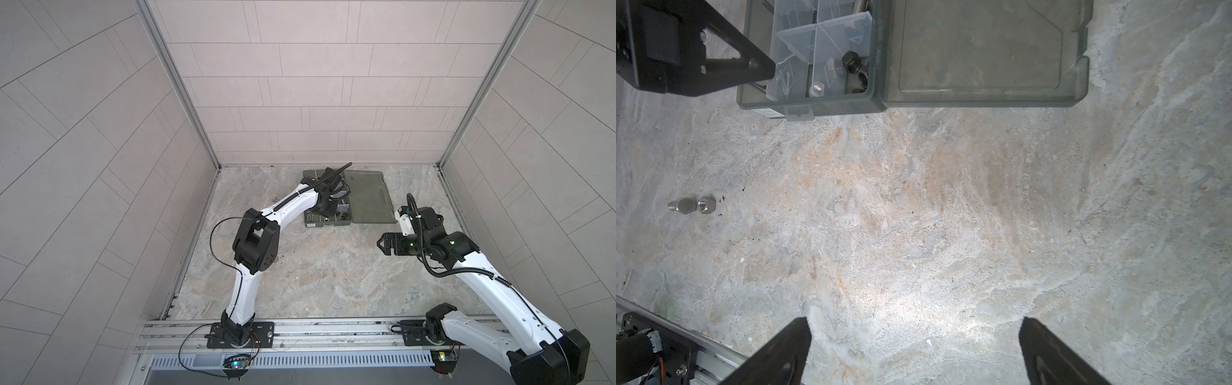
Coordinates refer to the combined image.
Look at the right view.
### How far is the silver cap nut at [706, 204] in front of your fingers, counting only the direction they point?
Approx. 26.3cm

### Left/right offset of the silver cap nut at [706, 204] with respect to the end effector?
Left by 33.7cm

